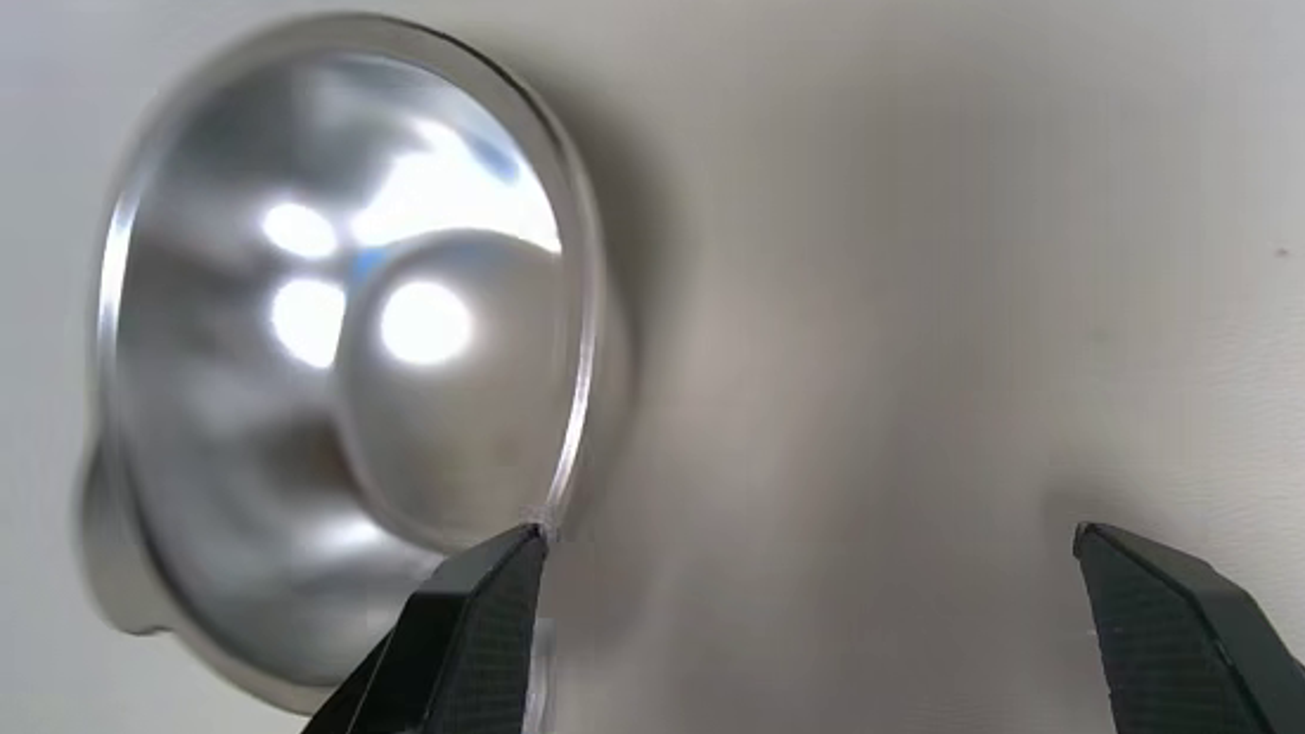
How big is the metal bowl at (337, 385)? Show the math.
Physical size ≈ 11.9 cm
Opposite edges: (279, 704), (403, 24)
Size in the image = sqrt((403 - 279)^2 + (704 - 24)^2) = 691 px
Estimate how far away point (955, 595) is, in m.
0.146
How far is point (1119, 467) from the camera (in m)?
0.135
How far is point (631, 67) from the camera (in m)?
0.170
